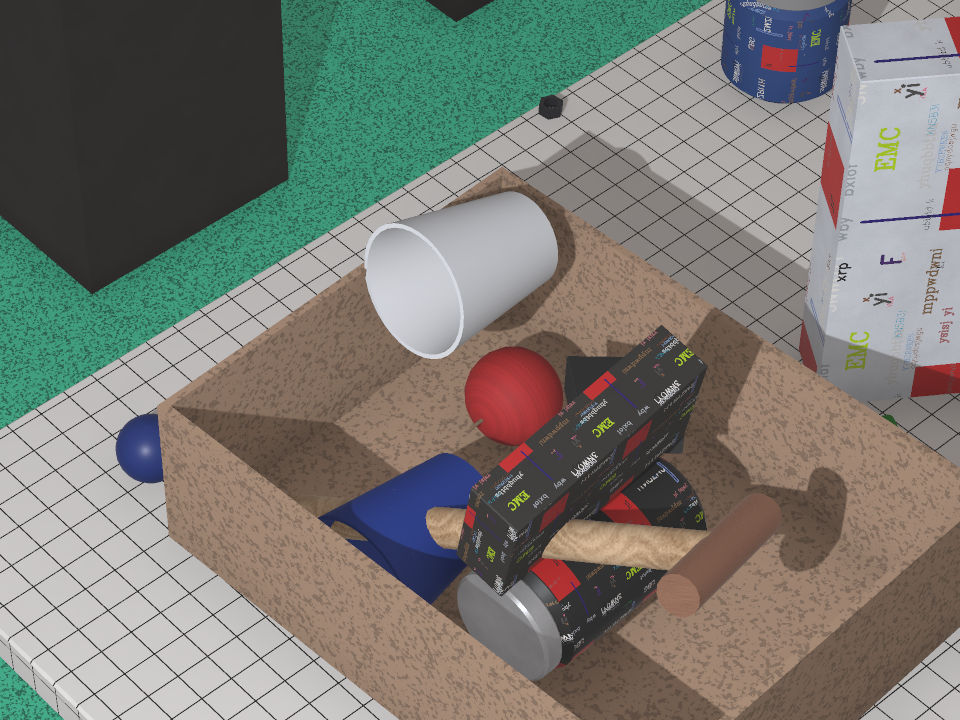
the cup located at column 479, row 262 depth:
1.85 m.
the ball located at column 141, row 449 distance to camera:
1.90 m.
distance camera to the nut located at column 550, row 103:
2.18 m.
